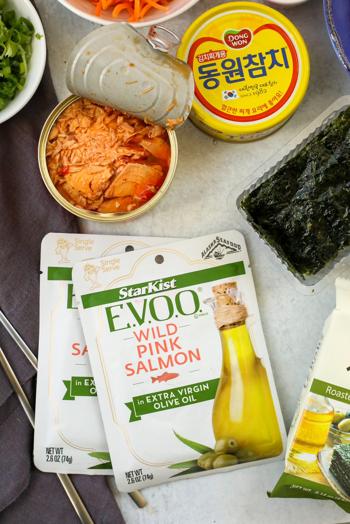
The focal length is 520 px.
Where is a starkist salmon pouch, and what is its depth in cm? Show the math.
Position in the image: (179, 360)
Opposite edges: (156, 247), (202, 474)
Size in the image = √((202 − 156)² + (474 − 247)²) = 232 px
Physical size ≈ 15.5 cm
Depth = focal length × physical size / size in the image = 520 × 15.5 / 232 = 34.7 cm
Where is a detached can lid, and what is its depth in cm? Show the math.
Position in the image: (133, 74)
Opposite edges: (74, 50), (192, 98)
Size in the image = √((192 − 74)² + (98 − 50)²) = 127 px
Physical size ≈ 7.1 cm
Depth = focal length × physical size / size in the image = 520 × 7.1 / 127 = 29.1 cm
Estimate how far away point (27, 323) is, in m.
0.350
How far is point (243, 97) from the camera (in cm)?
32.0
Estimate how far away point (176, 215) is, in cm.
35.2
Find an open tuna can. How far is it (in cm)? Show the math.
Position in the image: (117, 125)
Opposite edges: (90, 219), (153, 26)
Size in the image = √((153 − 90)² + (219 − 26)²) = 203 px
Physical size ≈ 12.5 cm
Depth = focal length × physical size / size in the image = 520 × 12.5 / 203 = 32.0 cm
